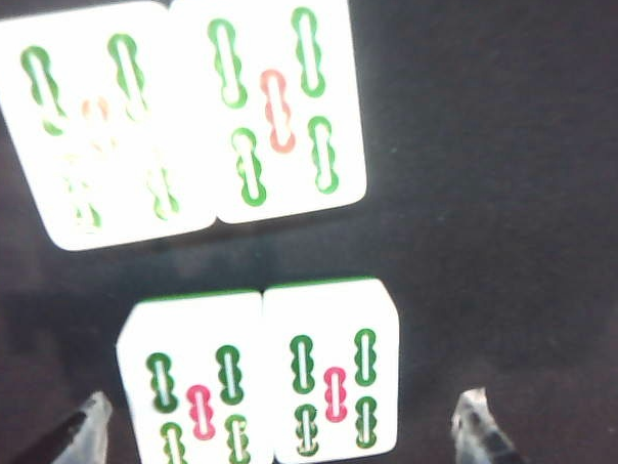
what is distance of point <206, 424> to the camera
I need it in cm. Point <206, 424> sits about 11.6 cm away.
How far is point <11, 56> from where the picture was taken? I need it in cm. Roughly 8.6 cm from the viewpoint.
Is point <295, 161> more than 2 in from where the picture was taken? yep
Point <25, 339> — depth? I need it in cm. Depth: 12.7 cm.
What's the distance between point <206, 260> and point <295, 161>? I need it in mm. Roughly 43 mm in a straight line.
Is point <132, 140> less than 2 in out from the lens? nope
